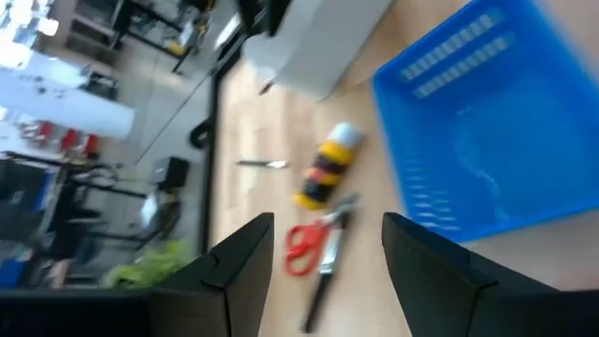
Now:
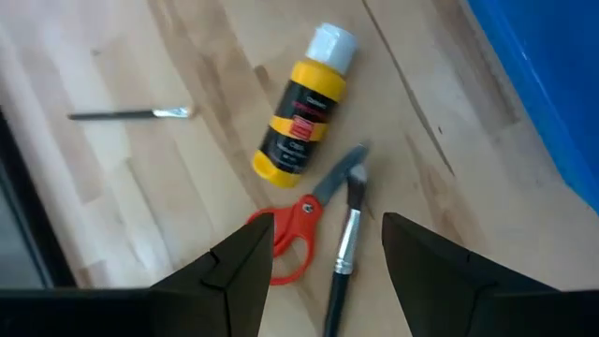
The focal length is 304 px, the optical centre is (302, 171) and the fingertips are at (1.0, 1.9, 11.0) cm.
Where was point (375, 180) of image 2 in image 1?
[357, 217]
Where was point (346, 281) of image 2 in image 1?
[328, 279]
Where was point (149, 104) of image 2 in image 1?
[270, 159]
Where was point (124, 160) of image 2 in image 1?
[251, 189]
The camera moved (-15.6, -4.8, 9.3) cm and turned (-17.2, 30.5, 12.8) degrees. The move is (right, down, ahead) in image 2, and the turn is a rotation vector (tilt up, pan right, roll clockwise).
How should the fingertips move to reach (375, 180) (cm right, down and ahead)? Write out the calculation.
Same point in image 1: (357, 217)
Lens distortion: small
Without the rotation = (357, 217) rotated by (17.2, -30.5, -12.8) degrees = (189, 129)
Parallax in x = 189 - 375 = -186 px
Pixels from centre = 189 - 302 = -113 px
Depth = (focal length × move right - pixels from centre × move ahead) / parallax = (304 × (-15.6) - (-113) × 9.3) / (-186) = (-4742.4 - (-1050.9)) / (-186) = -3691.5 / (-186) = 19.8 cm
Right of the camera = (x - centre x) × depth / focal length = (375 - 302) × 19.8 / 304 = 4.8 cm
Down from the camera = (y - centre y) × depth / focal length = (180 - 171) × 19.8 / 304 = 0.6 cm
From the fingertips = (right, down, depth) - fingertips = (4.8, 0.6, 19.8) - (1.0, 1.9, 11.0) = (3.8, -1.3, 8.8) cm
If I closed now, would that point be between the fingertips? no
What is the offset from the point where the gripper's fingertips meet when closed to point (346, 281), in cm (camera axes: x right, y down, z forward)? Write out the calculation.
Same point in image 1: (328, 279)
Lens distortion: small
Without the rotation = (328, 279) rotated by (17.2, -30.5, -12.8) degrees = (175, 197)
Parallax in x = 175 - 346 = -171 px
Pixels from centre = 175 - 302 = -127 px
Depth = (focal length × move right - pixels from centre × move ahead) / parallax = (304 × (-15.6) - (-127) × 9.3) / (-171) = (-4742.4 - (-1181.1)) / (-171) = -3561.3 / (-171) = 20.8 cm
Right of the camera = (x - centre x) × depth / focal length = (346 - 302) × 20.8 / 304 = 3.0 cm
Down from the camera = (y - centre y) × depth / focal length = (281 - 171) × 20.8 / 304 = 7.5 cm
From the fingertips = (right, down, depth) - fingertips = (3.0, 7.5, 20.8) - (1.0, 1.9, 11.0) = (2.0, 5.6, 9.8) cm
If I closed now, would that point be between the fingertips? no
